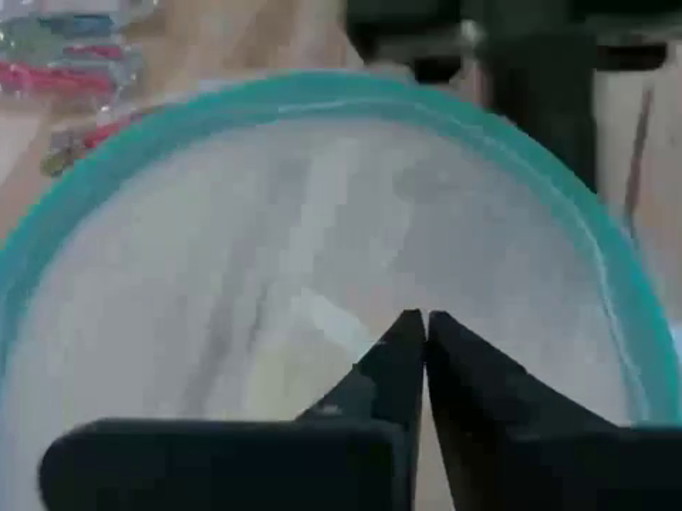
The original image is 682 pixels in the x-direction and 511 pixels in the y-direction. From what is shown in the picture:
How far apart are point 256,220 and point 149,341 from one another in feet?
0.209

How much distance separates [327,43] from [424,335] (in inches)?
6.12

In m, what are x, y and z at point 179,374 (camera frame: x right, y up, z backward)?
(-0.061, -0.045, -0.179)

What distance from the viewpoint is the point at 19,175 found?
0.193 meters

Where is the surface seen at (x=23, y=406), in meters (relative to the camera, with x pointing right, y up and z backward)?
(-0.116, -0.055, -0.175)

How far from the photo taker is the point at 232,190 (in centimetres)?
20.4

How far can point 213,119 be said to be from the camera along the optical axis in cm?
20.9

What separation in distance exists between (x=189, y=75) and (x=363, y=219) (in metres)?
0.096

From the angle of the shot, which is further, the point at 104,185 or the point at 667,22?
the point at 104,185

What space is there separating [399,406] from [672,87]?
0.195 m

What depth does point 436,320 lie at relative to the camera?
10.0 cm

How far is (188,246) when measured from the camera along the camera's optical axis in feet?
0.646

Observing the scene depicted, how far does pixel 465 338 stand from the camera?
8.8 centimetres

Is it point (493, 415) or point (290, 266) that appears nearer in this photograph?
point (493, 415)

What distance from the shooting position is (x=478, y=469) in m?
0.065

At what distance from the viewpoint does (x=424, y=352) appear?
0.086 metres

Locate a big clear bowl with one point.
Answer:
(101, 200)

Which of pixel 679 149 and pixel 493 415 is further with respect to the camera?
pixel 679 149
